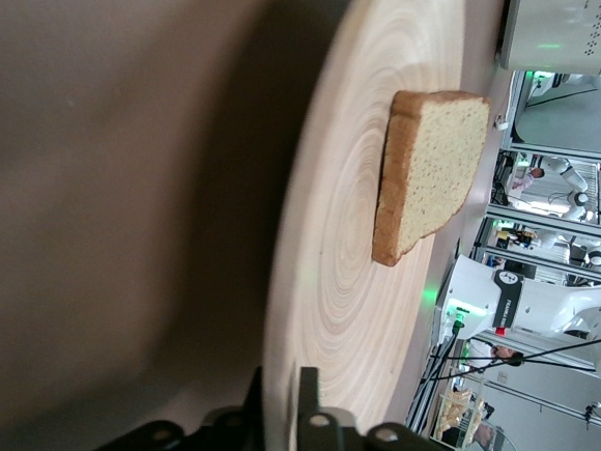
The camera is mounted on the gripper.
In the depth comparison of the point at (392, 58) and the point at (226, 246), the closer one is the point at (226, 246).
The distance separating the point at (141, 190) and the point at (383, 141) is roughly fourteen centimetres.
The photo places the point at (227, 401) at a depth of eighteen centimetres.
Measured from the camera, the point at (399, 244) sits behind the point at (141, 190) by twelve centimetres.
The point at (392, 58) and the point at (227, 401) sit about eighteen centimetres from each other.
Out of the point at (383, 141) and the point at (92, 292), the one further from the camera is the point at (383, 141).
